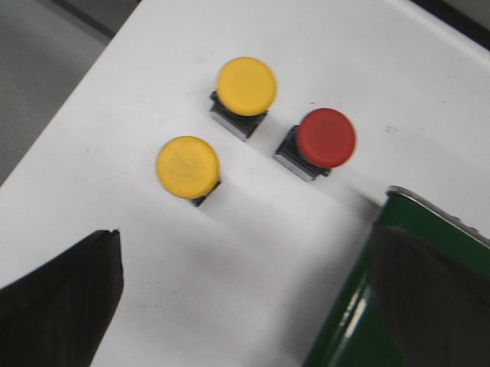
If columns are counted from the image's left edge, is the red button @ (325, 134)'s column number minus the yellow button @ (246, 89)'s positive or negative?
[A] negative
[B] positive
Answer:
B
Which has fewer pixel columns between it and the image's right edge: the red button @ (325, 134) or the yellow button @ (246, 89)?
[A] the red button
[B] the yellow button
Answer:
A
